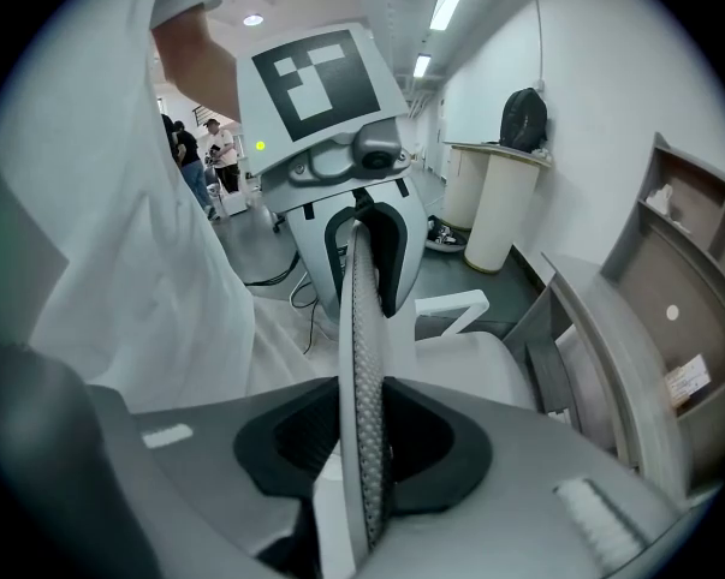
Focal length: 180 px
Which one is closer to the lens, the spot at pixel (511, 242) or the spot at pixel (333, 309), in this image? The spot at pixel (333, 309).
What's the depth to the spot at pixel (470, 198)? Give it in cm. 133.3 cm.
Tell which is farther away: the spot at pixel (492, 332) or the spot at pixel (312, 177). The spot at pixel (492, 332).
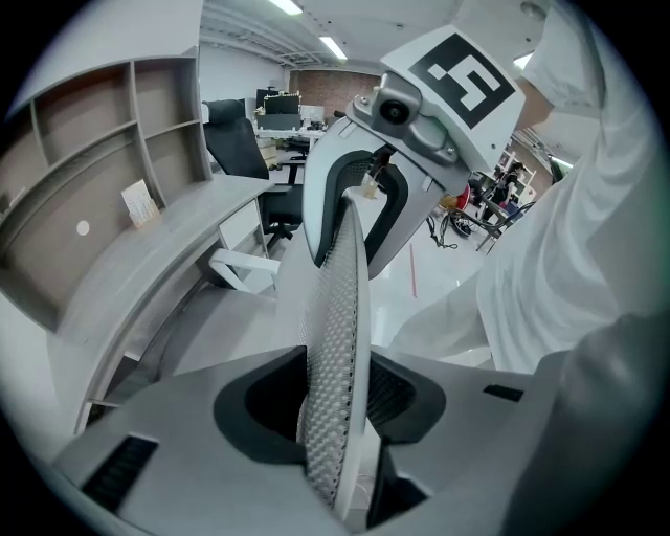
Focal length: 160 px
Which one is closer to the lens, the spot at pixel (265, 156) or the spot at pixel (406, 333), in this image? The spot at pixel (406, 333).
What's the depth to the spot at pixel (409, 338)? Give it in cm. 50.4 cm.
Tell which is farther away: the spot at pixel (463, 260) or the spot at pixel (394, 149). The spot at pixel (463, 260).
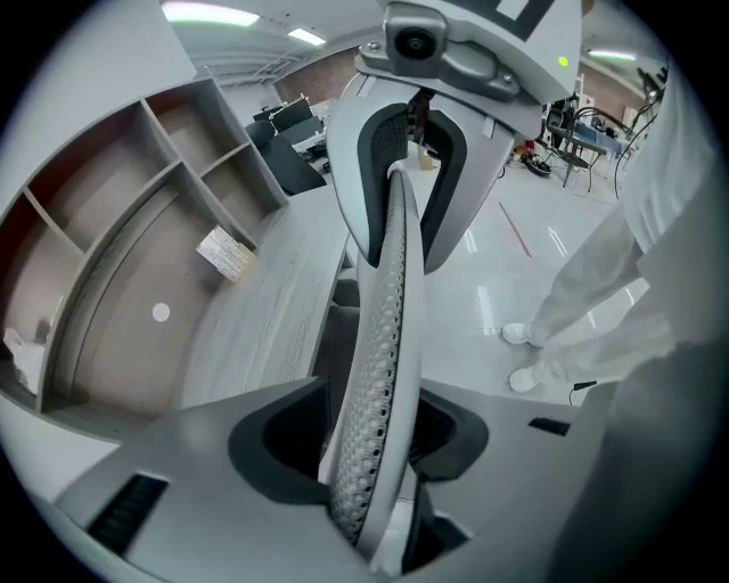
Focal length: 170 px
Which one is closer to the lens, the spot at pixel (409, 203) or the spot at pixel (301, 139), in this image? The spot at pixel (409, 203).
What's the depth to the spot at pixel (493, 383)? Give it in cm. 65.0 cm.
Tell which is farther away: the spot at pixel (481, 171) or the spot at pixel (243, 194). The spot at pixel (243, 194).
